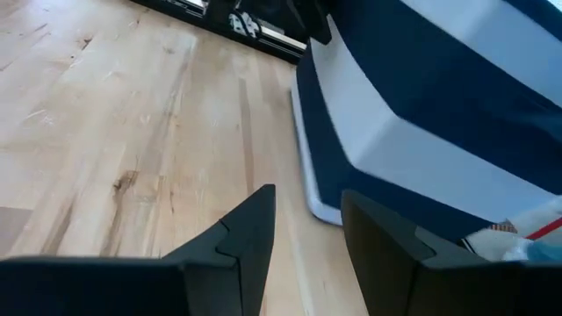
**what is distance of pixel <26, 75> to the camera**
It's 305 millimetres away.

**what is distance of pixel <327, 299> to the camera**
It's 268 millimetres away.

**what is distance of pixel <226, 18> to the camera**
It's 604 millimetres away.

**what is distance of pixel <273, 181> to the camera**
It's 355 millimetres away.

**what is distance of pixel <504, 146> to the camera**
It's 243 millimetres away.

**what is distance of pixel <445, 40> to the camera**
It's 196 millimetres away.

